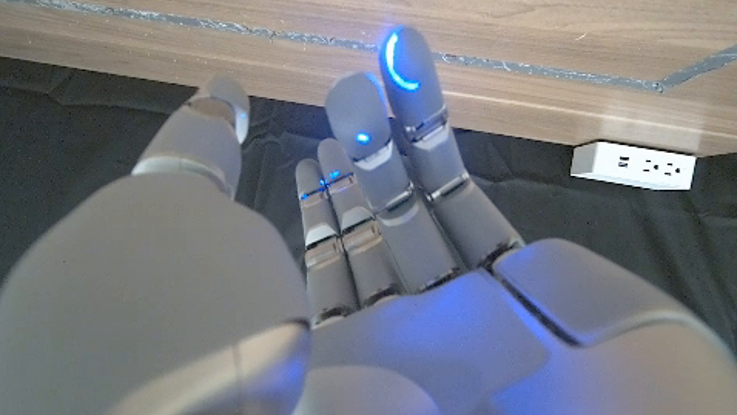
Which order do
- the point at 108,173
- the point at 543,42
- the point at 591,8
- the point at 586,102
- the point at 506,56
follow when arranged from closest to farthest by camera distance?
the point at 591,8, the point at 543,42, the point at 506,56, the point at 586,102, the point at 108,173

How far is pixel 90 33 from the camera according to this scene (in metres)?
0.429

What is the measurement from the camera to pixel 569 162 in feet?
1.821

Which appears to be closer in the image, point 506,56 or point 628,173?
point 506,56

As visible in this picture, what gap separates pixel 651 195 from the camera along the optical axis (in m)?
0.533

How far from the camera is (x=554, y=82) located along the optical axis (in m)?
0.326

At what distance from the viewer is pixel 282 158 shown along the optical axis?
592 mm

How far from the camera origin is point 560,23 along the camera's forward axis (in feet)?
0.758

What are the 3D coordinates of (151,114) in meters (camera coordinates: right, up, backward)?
(-0.382, 0.149, -0.623)

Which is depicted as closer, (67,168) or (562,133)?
(562,133)

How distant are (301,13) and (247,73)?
221 mm

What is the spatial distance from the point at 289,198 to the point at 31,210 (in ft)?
1.576

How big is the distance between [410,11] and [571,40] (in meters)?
0.118

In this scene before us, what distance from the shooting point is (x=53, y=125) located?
0.644m

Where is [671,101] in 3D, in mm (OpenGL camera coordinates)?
(282, 91, -316)

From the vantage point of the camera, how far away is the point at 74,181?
63.4cm

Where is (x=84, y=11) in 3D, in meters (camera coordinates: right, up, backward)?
(-0.288, 0.182, -0.363)

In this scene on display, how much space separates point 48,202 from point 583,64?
2.754 ft

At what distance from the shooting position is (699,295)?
49.7 centimetres

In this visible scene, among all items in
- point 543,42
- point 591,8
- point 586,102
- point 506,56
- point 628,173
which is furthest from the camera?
point 628,173

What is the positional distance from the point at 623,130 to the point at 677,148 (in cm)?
10.4

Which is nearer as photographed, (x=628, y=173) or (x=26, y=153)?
(x=628, y=173)

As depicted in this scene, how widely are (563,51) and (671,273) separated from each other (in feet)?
1.478
